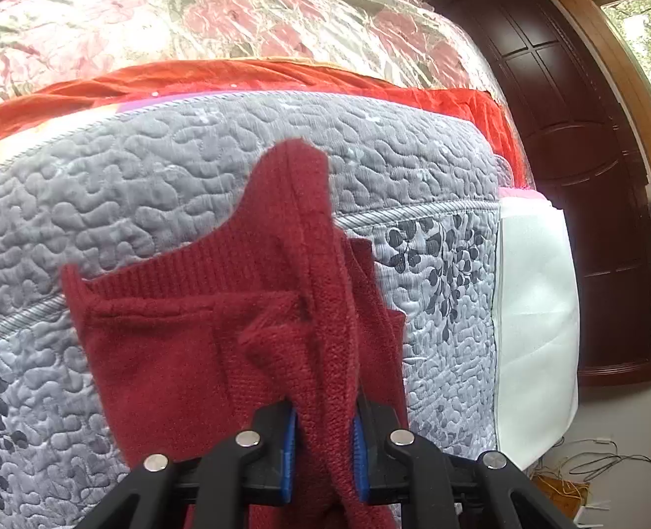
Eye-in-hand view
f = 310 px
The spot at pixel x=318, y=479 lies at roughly 7.9 cm from the camera.
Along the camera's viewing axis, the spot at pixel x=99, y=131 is 19.1 cm out.
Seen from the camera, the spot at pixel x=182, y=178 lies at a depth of 21.8 cm.
